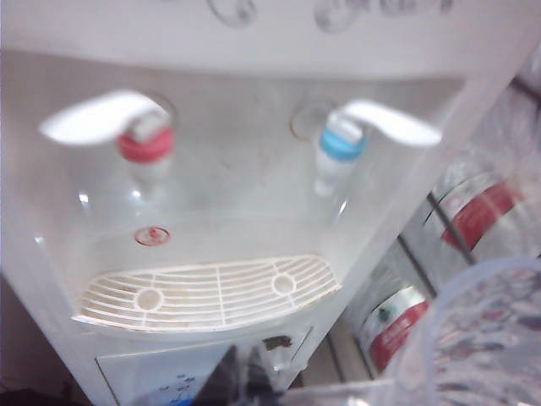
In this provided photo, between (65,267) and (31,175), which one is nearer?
(31,175)

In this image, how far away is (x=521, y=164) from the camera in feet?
1.511

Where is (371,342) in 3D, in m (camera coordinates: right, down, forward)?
(0.192, 0.285, 0.789)

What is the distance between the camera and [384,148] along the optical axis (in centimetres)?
26.2

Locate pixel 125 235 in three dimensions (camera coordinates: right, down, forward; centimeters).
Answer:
(-12.0, 2.5, 30.3)

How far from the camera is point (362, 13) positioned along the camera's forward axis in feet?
0.527

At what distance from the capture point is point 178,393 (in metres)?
0.544

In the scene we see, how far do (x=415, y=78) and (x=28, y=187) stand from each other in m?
0.210

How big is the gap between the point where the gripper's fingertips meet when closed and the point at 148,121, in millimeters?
119

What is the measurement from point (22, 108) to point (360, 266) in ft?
0.927

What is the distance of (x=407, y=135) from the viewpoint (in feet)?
0.590

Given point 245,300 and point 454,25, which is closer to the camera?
point 454,25

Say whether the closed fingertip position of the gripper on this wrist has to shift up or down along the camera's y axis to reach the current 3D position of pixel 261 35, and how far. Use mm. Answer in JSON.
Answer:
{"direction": "up", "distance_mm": 107}

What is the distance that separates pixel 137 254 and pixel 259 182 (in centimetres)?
12.6

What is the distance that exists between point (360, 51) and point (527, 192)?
41.7 centimetres

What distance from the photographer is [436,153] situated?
0.248 m

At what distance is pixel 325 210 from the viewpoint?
1.085 ft

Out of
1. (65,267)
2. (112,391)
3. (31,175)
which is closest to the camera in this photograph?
(31,175)

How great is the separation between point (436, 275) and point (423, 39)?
0.491 m

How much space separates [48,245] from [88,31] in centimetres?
15.5

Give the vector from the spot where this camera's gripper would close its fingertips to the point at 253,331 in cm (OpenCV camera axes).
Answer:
(-1.3, 7.7, 25.4)

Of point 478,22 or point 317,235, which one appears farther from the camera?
point 317,235

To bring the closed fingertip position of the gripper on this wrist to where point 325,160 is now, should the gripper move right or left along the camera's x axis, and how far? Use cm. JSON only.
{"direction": "right", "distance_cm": 3.6}

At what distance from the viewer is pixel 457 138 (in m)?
0.243

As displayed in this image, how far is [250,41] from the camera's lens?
15.9 centimetres

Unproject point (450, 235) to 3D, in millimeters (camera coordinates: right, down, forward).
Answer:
(248, 45, 552)

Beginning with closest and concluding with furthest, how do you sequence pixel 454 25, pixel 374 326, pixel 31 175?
pixel 454 25 < pixel 31 175 < pixel 374 326
